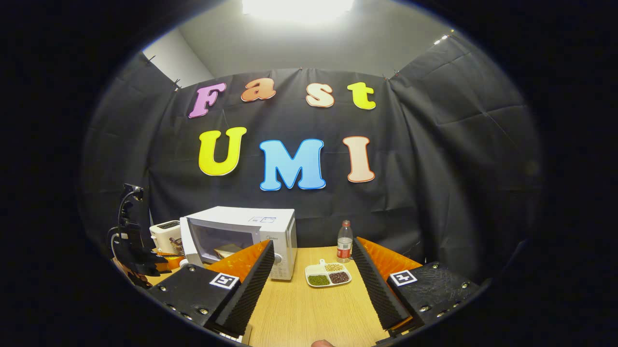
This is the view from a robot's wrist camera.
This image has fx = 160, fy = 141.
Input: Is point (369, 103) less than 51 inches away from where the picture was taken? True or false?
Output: True
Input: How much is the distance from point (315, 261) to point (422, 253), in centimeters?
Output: Around 69.9 centimeters
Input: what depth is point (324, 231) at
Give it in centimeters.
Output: Around 76.7 centimeters
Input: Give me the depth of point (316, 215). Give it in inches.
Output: Around 30.7 inches
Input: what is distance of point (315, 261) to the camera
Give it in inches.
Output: Around 22.2 inches
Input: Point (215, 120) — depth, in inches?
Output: Around 30.8 inches
